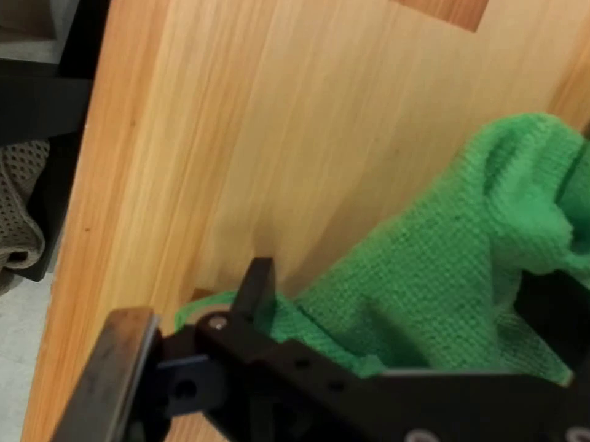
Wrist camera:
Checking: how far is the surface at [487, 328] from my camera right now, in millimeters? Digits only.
133

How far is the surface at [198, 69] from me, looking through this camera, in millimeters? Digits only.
147

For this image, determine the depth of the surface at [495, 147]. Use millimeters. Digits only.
134

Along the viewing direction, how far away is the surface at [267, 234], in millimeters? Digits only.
163

